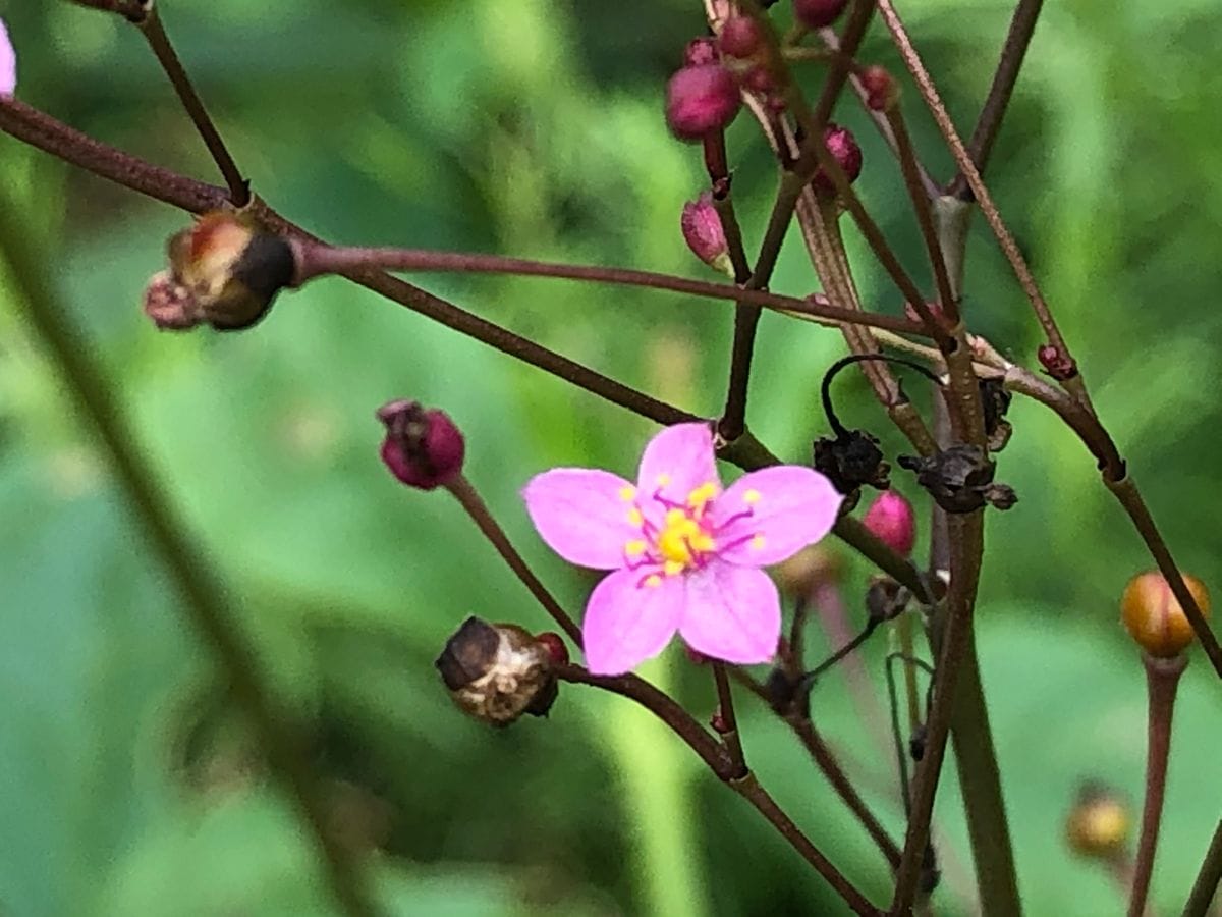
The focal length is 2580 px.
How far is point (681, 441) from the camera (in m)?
0.105
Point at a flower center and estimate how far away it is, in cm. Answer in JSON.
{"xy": [673, 531], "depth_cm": 11.0}
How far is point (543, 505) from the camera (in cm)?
10.9
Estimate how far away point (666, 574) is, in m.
0.110
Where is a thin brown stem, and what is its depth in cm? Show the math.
Location: (558, 269)
Opposite edges: (299, 250), (921, 328)
Apparent size = √((921 − 299)² + (328 − 250)²) = 627 px
Real size ≈ 2.2 cm
Distance from the camera = focal length × real size / apparent size = 2580 × 2.2 / 627 = 9.1 cm
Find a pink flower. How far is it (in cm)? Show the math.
Location: (679, 548)
Opposite edges: (557, 552), (826, 533)
Apparent size = √((826 − 557)² + (552 − 533)²) = 270 px
Real size ≈ 1.1 cm
Distance from the camera = focal length × real size / apparent size = 2580 × 1.1 / 270 = 10.5 cm
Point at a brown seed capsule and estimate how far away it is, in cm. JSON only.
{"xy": [497, 671], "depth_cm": 10.3}
